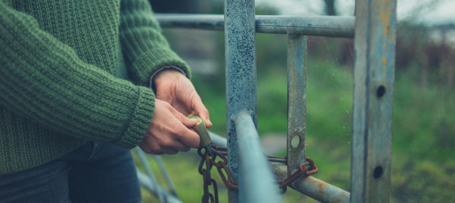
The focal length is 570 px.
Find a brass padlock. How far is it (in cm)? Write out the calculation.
Location: (201, 130)
Opposite edges: (193, 112), (207, 145)
Size in the image = √((207 - 193)² + (145 - 112)²) = 36 px
Actual size ≈ 6.5 cm
Depth = focal length · actual size / size in the image = 570 · 6.5 / 36 = 102.9 cm
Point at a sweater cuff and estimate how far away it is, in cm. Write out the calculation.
Location: (138, 120)
Opposite edges: (127, 148), (151, 90)
Size in the image = √((151 - 127)² + (148 - 90)²) = 63 px
Actual size ≈ 10.8 cm
Depth = focal length · actual size / size in the image = 570 · 10.8 / 63 = 97.7 cm
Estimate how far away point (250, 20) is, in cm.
94.9
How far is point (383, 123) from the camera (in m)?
0.783
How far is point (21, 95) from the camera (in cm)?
90.8
